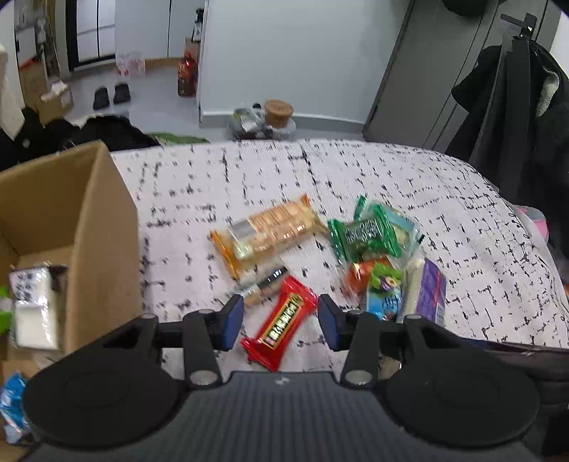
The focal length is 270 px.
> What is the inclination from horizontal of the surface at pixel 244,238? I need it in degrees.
5
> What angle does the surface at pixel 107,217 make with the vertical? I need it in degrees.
6
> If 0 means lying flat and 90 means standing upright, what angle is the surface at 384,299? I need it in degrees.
35
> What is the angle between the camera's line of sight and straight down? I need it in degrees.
39
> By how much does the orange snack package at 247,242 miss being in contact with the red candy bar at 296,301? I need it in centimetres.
2.4
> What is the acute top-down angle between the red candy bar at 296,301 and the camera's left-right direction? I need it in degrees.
59
